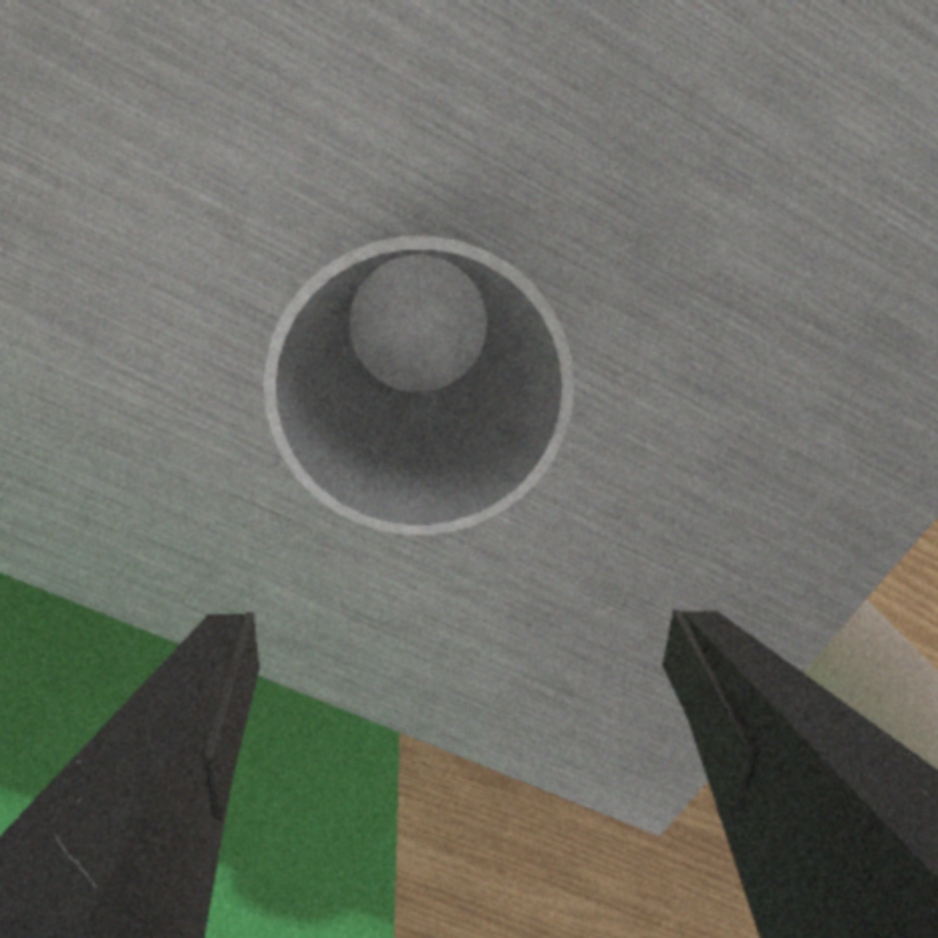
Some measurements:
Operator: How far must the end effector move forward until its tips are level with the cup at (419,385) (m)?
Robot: 0.180m.
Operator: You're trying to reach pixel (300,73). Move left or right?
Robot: Left.
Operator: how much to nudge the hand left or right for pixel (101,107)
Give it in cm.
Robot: 10.8cm to the left.
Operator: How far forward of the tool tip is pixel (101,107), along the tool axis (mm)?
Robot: 191mm.
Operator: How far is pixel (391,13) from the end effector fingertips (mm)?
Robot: 215mm.
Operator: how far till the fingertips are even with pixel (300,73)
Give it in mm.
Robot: 190mm.
